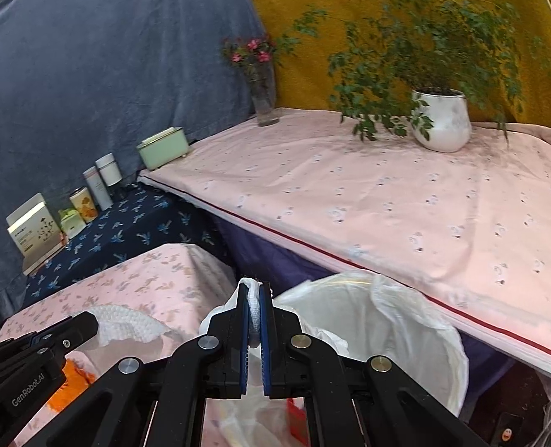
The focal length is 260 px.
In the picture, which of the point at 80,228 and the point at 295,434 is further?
the point at 80,228

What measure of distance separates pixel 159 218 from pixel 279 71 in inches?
32.24

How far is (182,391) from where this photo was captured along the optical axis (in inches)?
2.11

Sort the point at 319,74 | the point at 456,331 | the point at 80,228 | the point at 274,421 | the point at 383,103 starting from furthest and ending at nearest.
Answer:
the point at 319,74 > the point at 80,228 > the point at 383,103 > the point at 274,421 > the point at 456,331

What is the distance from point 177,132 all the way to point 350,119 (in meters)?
0.643

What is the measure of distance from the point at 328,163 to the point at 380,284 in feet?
1.144

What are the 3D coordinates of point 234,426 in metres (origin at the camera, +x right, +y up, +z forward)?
(-0.033, -0.187, 0.180)

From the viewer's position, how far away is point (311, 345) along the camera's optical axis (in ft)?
0.250

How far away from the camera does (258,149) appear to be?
776mm

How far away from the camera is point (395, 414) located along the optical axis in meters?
0.047

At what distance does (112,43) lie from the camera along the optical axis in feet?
2.271

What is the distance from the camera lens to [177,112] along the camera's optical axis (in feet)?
3.292

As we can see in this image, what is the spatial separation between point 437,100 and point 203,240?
2.762 feet

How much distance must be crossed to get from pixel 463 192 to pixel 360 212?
20.4 centimetres

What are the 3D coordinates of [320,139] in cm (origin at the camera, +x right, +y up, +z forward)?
(13.4, 24.5, 71.5)

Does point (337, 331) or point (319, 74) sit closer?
point (337, 331)

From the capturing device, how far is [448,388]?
164mm

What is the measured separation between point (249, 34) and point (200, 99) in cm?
37.6

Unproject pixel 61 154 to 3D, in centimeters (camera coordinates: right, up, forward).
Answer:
(-84.8, 28.7, 73.3)

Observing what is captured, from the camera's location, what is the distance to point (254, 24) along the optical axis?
2.797 ft

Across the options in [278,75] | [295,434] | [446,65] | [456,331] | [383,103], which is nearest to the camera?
[456,331]

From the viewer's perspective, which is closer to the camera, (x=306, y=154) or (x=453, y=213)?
(x=453, y=213)

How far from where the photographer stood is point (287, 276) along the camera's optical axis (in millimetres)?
790
